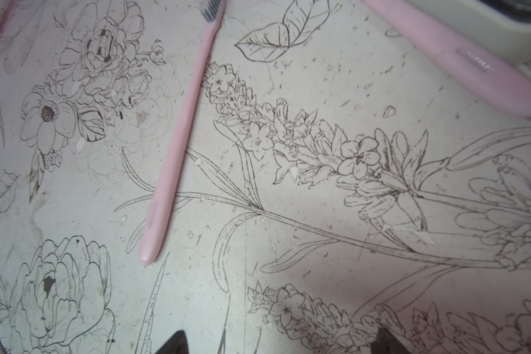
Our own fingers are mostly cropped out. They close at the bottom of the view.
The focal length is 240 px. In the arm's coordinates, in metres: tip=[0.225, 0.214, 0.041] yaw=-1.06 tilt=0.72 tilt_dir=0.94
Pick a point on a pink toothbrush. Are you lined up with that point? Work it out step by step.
Pink toothbrush: pixel (500, 84)
Where the gripper would land if it went straight down: (303, 323)
Gap right in the image ≈ 0.096 m
Gap up in the image ≈ 0.106 m
Image right, in the arm's axes = (cos(yaw), sin(yaw)) = (cos(-1.06), sin(-1.06)) = (0.489, -0.872)
Image up, in the arm's axes = (-sin(yaw), cos(yaw)) = (0.872, 0.489)
Move = gap right · image right + gap up · image up = 0.096 · (0.489, -0.872) + 0.106 · (0.872, 0.489) = (0.139, -0.032) m
New position = tip + move = (0.225, 0.214) + (0.139, -0.032) = (0.364, 0.182) m
Length of the move = √(0.139² + (-0.032)²) = 0.143 m
Lined up (within 0.02 m)? 0.143 ≥ 0.02, so no
